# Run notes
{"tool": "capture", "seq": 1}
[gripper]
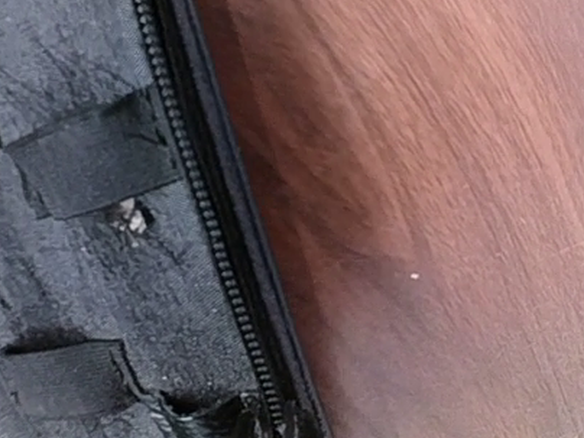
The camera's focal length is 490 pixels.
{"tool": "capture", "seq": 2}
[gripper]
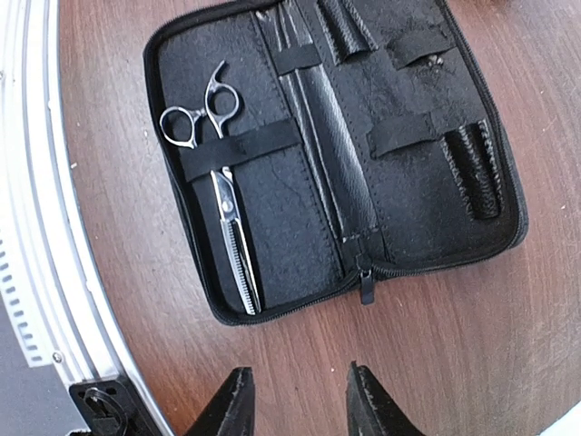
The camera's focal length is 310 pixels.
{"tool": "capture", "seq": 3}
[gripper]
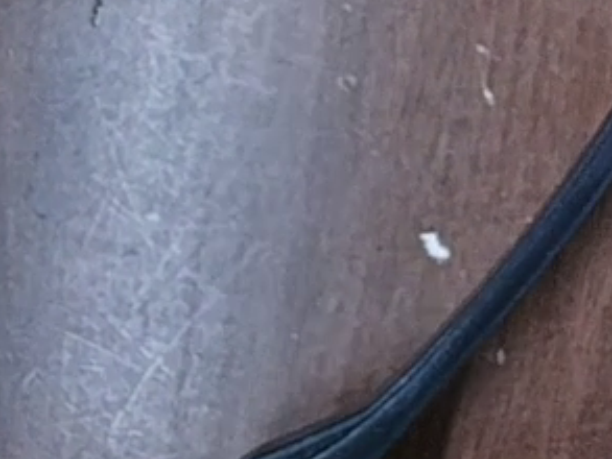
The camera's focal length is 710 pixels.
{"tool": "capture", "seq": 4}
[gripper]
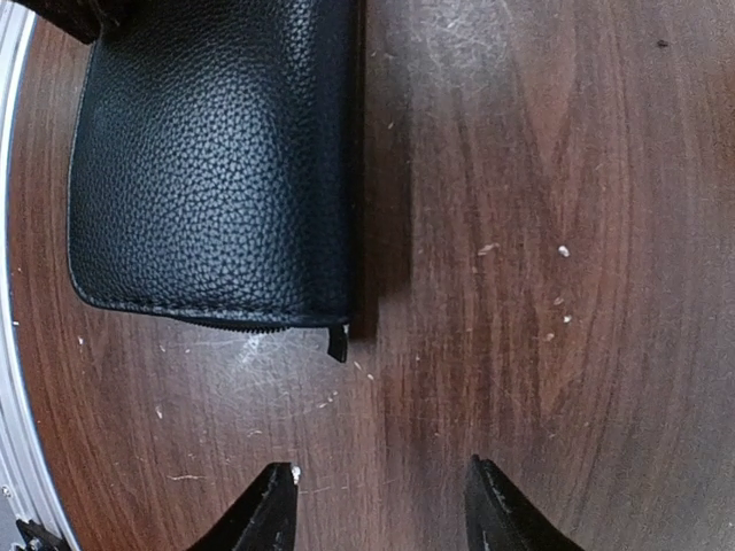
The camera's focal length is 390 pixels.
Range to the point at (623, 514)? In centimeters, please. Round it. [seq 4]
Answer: 11 centimeters.
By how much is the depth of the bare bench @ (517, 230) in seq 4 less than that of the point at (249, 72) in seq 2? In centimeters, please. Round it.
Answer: 8 centimeters.
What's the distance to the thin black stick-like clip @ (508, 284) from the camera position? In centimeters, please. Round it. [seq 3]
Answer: 10 centimeters.
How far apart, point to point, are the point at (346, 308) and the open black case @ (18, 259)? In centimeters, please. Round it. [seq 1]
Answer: 8 centimeters.
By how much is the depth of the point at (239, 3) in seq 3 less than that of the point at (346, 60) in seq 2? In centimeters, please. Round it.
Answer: 7 centimeters.
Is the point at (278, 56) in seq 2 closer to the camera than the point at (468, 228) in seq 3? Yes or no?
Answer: No.
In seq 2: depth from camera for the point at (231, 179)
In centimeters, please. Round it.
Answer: 19 centimeters.
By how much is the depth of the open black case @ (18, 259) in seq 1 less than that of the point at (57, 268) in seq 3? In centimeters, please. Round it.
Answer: 2 centimeters.
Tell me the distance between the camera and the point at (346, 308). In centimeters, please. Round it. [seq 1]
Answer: 12 centimeters.
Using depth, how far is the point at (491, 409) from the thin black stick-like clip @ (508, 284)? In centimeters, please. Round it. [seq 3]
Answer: 2 centimeters.
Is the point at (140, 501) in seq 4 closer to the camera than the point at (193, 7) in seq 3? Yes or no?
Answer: No.
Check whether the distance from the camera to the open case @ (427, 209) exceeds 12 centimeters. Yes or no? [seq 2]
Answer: Yes.
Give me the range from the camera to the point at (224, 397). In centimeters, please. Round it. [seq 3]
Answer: 11 centimeters.
